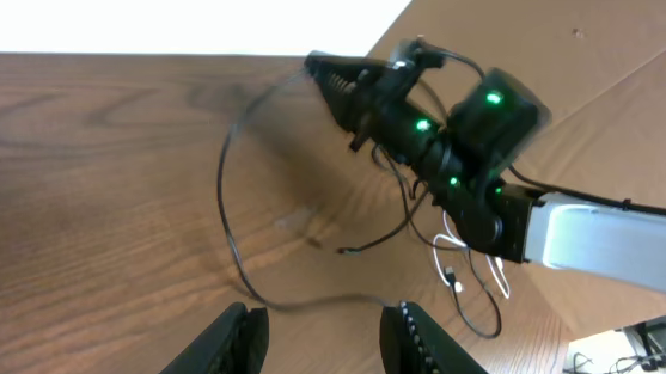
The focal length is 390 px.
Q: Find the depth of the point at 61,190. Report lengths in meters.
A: 0.378
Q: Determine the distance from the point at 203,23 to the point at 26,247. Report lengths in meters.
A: 0.382
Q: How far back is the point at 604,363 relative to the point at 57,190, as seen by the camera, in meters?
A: 2.246
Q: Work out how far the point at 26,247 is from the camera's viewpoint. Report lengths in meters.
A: 0.334
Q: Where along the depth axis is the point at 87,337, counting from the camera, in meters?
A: 0.327
